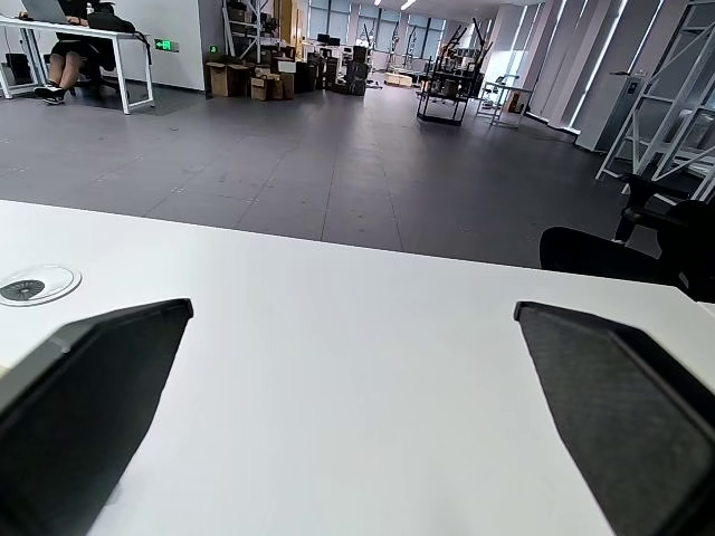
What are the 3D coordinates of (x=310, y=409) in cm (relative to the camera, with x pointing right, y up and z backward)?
(-3.1, -8.1, -22.4)

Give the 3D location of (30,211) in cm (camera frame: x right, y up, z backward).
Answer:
(-35.3, 8.2, -36.4)

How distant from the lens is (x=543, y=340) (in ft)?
0.285

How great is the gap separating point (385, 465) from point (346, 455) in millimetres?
24

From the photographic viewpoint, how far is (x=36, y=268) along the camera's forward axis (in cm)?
29.3

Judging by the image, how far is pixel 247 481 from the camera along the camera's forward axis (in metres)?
0.182

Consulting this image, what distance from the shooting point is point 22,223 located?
1.128 feet

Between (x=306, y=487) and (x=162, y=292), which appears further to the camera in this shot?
(x=162, y=292)

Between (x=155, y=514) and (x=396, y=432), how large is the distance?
13.6cm

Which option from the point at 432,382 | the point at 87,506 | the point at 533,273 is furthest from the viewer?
the point at 533,273

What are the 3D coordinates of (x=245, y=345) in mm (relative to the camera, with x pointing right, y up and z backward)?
(-86, -45, -260)

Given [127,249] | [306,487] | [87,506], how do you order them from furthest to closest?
[127,249]
[306,487]
[87,506]

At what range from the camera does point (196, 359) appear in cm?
24.2

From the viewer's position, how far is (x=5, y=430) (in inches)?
1.80

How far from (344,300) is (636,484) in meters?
0.278

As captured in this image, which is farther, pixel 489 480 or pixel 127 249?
pixel 127 249

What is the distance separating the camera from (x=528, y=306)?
0.311 feet

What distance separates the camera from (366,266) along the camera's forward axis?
1.255 ft

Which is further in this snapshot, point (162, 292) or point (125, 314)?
point (162, 292)

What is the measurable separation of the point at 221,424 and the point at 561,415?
0.618 ft

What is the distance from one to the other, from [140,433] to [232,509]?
121 mm

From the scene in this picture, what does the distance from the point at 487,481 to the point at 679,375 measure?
7.24 inches

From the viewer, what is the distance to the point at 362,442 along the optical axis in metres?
0.212
